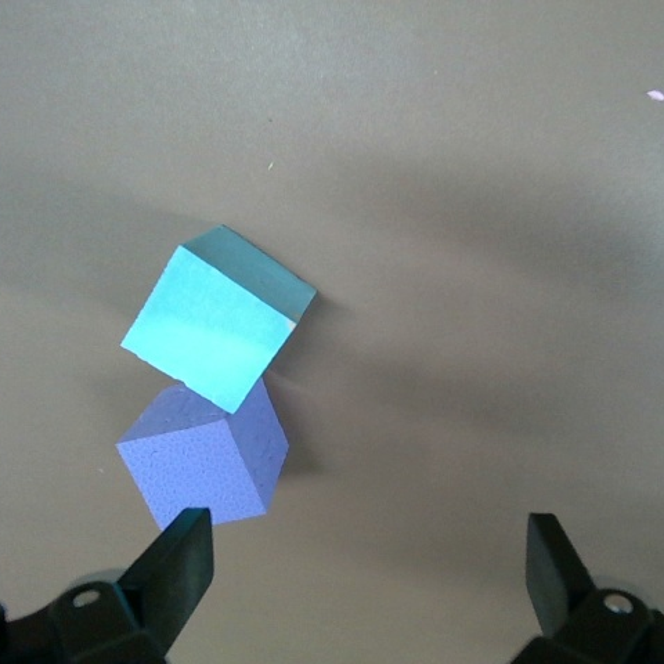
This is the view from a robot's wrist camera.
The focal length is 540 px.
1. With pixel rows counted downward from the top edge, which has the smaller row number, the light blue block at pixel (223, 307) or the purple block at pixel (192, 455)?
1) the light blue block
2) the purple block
1)
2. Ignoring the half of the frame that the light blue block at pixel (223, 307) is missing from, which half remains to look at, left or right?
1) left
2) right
1)
